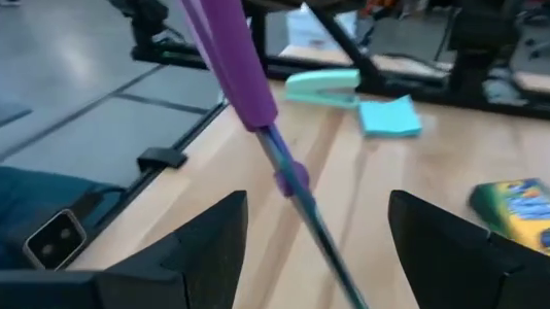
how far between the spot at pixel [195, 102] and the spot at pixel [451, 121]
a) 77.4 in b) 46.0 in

a

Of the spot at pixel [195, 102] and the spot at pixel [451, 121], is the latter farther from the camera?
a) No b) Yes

a

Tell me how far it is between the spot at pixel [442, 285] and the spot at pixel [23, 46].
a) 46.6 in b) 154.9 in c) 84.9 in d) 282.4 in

b

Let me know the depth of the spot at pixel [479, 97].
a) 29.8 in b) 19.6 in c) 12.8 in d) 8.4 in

b

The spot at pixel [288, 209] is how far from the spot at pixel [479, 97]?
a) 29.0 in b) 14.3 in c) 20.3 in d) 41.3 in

b

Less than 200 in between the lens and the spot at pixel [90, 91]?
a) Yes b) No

a

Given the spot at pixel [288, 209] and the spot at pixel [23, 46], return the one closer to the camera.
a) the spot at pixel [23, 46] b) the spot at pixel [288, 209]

b

